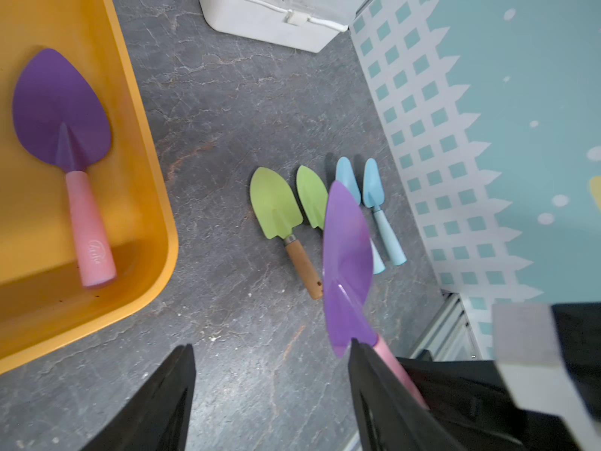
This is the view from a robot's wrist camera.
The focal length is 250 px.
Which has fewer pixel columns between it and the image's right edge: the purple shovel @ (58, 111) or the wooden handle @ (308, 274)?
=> the wooden handle
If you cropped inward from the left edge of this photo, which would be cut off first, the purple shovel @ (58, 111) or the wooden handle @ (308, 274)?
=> the purple shovel
